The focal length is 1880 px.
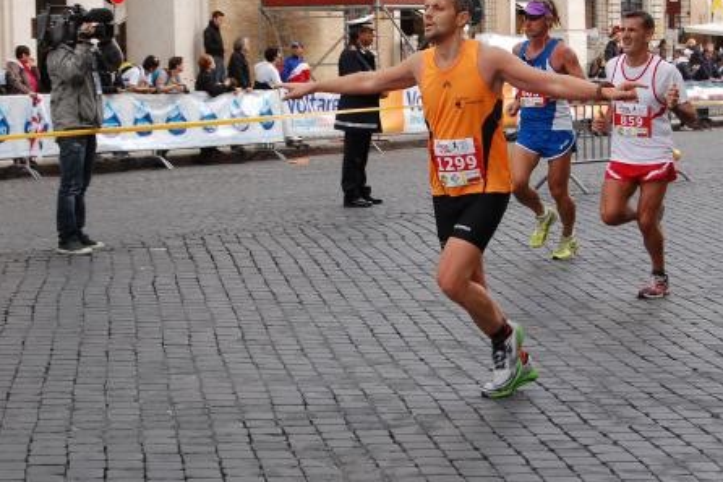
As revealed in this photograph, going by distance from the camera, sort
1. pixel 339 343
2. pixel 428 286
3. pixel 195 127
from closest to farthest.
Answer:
pixel 339 343, pixel 428 286, pixel 195 127

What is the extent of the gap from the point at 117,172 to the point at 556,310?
1412 centimetres

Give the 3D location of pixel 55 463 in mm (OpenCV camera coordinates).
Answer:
(-1144, 832, 7080)

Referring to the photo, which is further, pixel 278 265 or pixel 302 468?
pixel 278 265

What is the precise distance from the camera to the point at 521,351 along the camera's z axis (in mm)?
8456

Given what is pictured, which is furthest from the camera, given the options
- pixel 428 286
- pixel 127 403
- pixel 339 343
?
pixel 428 286

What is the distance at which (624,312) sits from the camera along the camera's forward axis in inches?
426

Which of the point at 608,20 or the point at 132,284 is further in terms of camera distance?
the point at 608,20

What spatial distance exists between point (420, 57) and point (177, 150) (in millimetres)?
16931

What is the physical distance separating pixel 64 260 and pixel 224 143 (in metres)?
12.3

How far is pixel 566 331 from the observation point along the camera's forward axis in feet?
33.3

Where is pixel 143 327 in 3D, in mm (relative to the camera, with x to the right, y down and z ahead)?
(-1210, 477, 10464)

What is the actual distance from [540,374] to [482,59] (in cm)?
157

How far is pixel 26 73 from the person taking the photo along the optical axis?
2497 cm

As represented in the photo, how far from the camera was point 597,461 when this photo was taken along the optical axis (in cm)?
703

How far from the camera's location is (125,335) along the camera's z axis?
33.4ft

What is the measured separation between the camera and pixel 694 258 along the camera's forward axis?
13.3 meters

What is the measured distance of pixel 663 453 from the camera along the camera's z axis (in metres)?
7.15

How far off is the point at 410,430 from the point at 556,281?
4.72 metres

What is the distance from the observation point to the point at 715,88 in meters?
37.4

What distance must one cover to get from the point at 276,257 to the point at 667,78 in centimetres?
342

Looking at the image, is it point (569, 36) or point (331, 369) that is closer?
point (331, 369)

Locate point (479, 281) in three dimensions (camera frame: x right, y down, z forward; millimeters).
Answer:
(542, 187, 8658)
